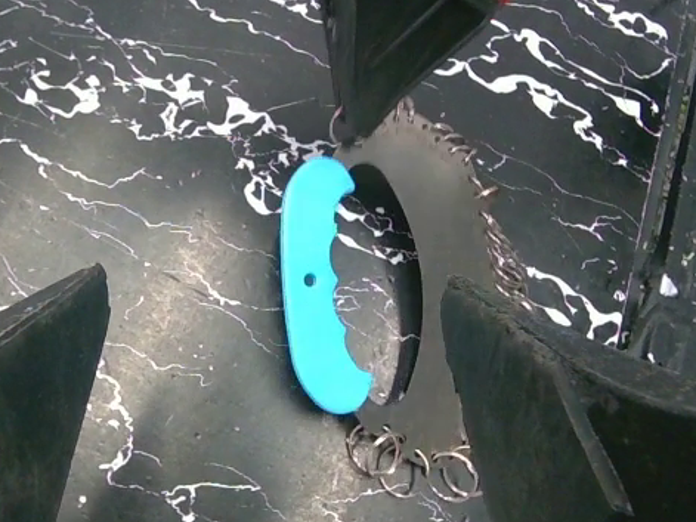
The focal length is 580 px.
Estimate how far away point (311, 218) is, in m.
0.272
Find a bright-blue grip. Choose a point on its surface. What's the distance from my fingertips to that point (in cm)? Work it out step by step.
Where the fingertips would meet: pixel (267, 285), depth ~ 14.9 cm
Bright-blue grip: pixel (333, 380), depth ~ 26.0 cm
Ahead = object depth - fingertip depth = 26.0 - 14.9 = 11.1 cm
Right of the fingertips ~ 2.8 cm
Down from the fingertips ~ 5.7 cm
Straight-line distance = sqrt(ahead**2 + right**2 + down**2) = sqrt(11.1**2 + 2.8**2 + 5.7**2) = 12.8 cm
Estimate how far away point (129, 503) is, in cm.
24.3
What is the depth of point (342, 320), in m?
0.289
